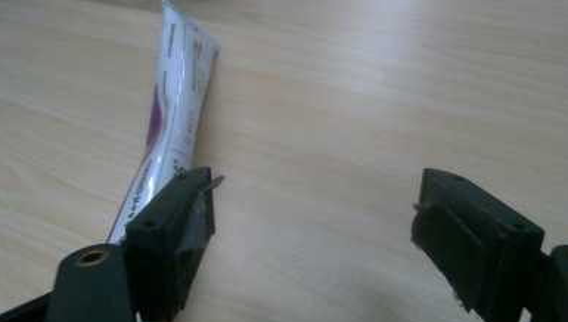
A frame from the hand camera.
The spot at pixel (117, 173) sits seventeen centimetres from the camera.
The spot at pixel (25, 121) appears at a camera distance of twenty centimetres.
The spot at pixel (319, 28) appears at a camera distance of twenty-four centimetres.
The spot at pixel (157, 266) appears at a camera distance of seven centimetres.
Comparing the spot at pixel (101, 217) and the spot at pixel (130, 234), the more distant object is the spot at pixel (101, 217).
